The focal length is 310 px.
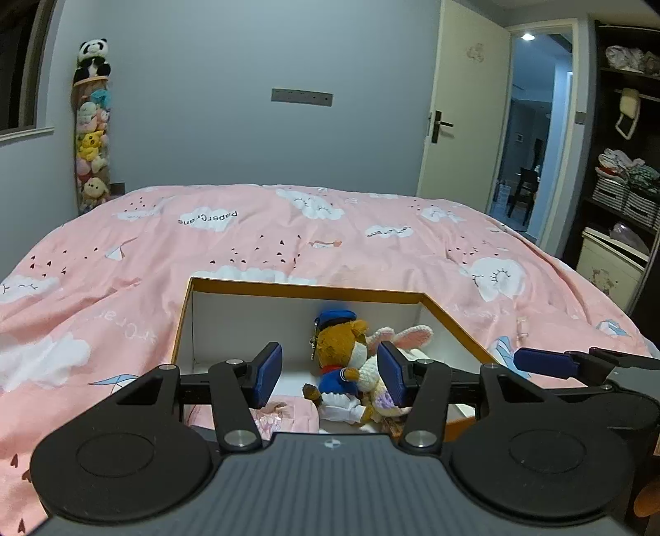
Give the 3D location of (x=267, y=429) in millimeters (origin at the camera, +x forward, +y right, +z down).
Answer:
(243, -57, 136)

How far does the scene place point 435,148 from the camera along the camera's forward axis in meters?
2.117

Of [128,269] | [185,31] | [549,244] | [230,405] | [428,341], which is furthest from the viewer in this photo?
[549,244]

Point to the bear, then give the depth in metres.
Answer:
[338,351], 0.309 metres

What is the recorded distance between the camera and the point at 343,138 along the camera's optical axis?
2.040 meters

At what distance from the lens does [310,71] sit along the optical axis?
5.856ft

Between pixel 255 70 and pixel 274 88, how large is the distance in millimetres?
197

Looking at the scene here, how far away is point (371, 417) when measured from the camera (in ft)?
0.949

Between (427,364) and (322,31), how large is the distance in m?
2.343

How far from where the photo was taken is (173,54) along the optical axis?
1.485m

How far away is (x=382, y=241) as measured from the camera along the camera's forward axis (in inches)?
32.37

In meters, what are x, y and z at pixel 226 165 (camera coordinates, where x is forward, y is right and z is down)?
(1.942, -0.729, -0.762)

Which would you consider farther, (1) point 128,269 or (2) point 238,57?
(2) point 238,57

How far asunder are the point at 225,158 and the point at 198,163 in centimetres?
19.2

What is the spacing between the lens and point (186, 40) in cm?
146.3

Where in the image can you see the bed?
(289,231)

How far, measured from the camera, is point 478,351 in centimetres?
29.4

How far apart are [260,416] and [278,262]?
387 millimetres

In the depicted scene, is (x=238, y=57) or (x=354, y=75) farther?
(x=354, y=75)
